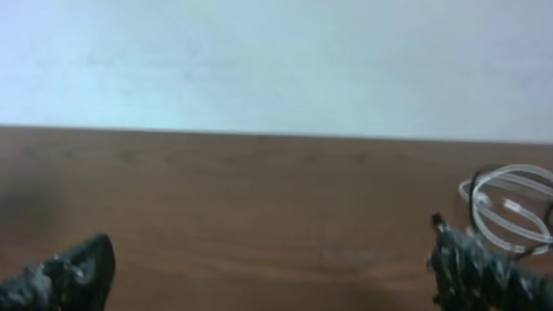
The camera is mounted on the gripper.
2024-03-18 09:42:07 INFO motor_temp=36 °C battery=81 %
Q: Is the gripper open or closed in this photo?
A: Open, fingers wide apart
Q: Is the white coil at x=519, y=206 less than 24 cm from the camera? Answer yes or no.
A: no
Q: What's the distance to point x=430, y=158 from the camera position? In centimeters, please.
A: 56.1 cm
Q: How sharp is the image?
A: Somewhat blurry and soft
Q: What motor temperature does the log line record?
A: The log line records a motor temperature of 36 °C.
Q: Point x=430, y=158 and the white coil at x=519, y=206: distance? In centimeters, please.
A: 14.8 cm
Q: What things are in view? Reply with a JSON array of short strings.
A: ["brown wooden surface", "pale wall-like background", "coiled white cable", "black cord", "two dark gripper fingers"]
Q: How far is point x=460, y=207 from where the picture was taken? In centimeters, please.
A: 44.5 cm
